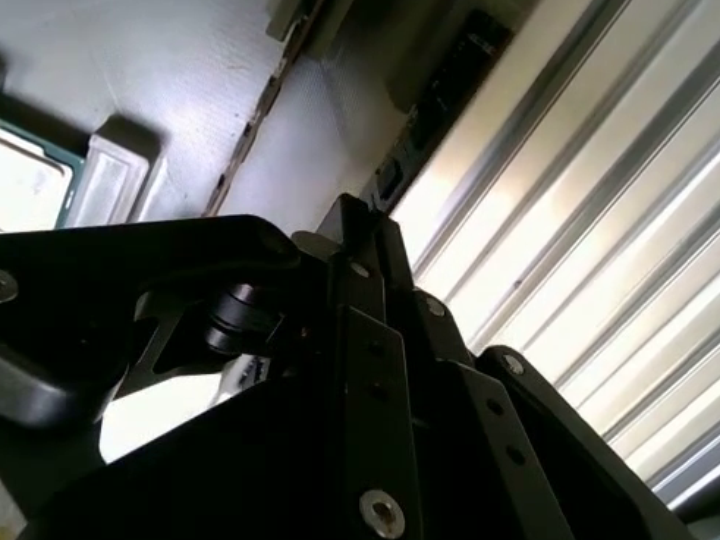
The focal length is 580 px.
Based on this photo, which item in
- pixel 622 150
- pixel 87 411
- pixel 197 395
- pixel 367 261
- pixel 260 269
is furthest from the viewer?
pixel 197 395

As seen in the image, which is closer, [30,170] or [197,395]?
[30,170]

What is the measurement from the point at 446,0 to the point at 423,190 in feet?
0.190

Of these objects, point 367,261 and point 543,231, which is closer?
point 367,261

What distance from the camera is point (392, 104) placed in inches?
6.66

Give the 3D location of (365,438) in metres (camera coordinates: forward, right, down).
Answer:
(0.071, 0.001, 0.020)

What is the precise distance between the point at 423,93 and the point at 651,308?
123mm

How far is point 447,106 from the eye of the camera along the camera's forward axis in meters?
0.139

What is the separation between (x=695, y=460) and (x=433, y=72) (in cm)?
21.5

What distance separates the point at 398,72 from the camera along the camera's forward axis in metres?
0.165

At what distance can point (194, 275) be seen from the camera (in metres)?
0.094

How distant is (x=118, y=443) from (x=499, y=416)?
0.673ft

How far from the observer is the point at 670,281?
21.4 cm

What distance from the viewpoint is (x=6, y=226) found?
0.170 meters

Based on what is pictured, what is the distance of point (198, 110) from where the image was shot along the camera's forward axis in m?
0.166

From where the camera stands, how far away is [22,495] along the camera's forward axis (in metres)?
0.061

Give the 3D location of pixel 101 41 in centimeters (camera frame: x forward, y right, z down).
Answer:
(15.5, -7.1, -6.3)

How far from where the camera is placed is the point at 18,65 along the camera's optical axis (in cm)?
15.7

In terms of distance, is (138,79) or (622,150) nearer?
(138,79)

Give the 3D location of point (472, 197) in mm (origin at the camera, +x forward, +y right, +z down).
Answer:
(192, 37, -24)

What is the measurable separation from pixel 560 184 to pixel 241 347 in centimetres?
12.8

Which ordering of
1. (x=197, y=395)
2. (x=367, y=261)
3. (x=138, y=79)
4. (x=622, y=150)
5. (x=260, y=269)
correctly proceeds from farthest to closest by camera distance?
1. (x=197, y=395)
2. (x=622, y=150)
3. (x=138, y=79)
4. (x=367, y=261)
5. (x=260, y=269)
